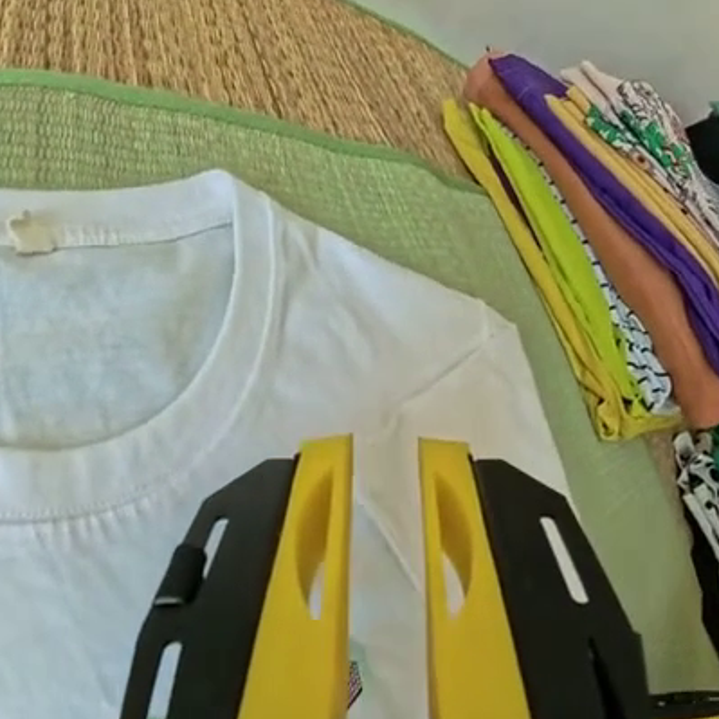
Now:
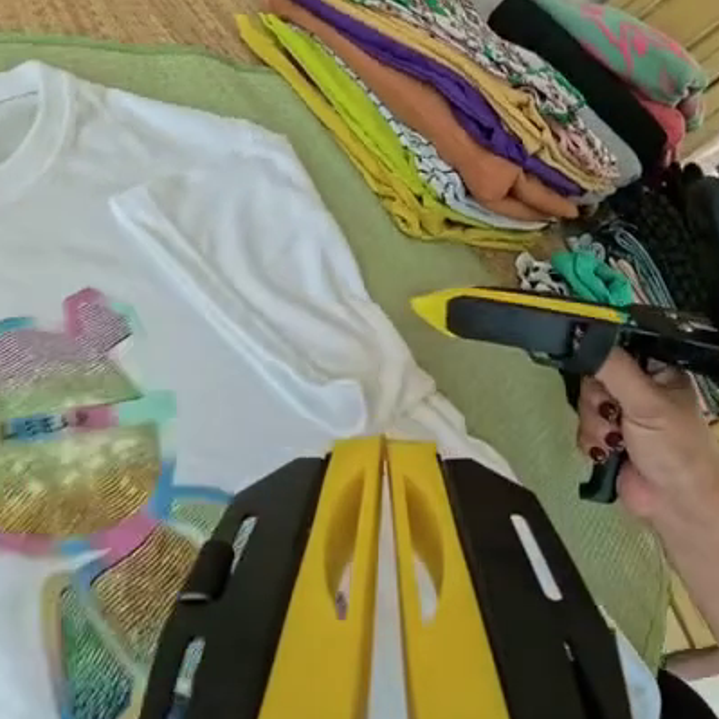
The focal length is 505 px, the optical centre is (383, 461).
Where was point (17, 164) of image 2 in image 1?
[207, 388]
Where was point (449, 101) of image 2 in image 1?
[689, 302]
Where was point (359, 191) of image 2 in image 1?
[566, 384]
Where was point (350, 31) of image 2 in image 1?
[587, 173]
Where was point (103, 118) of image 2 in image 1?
[314, 285]
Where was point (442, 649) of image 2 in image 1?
moved
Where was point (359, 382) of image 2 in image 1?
hidden
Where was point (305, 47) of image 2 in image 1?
[522, 169]
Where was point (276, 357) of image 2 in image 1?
hidden
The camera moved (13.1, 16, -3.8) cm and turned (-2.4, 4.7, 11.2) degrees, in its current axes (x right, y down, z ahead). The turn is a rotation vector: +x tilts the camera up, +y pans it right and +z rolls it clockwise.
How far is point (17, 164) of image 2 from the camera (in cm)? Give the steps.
Same point in image 1: (207, 388)
Lens distortion: too large to triangulate
Depth ≈ 22.9 cm
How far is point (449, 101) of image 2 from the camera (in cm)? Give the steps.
Same point in image 1: (689, 302)
Lens distortion: too large to triangulate
Depth ≈ 41.9 cm
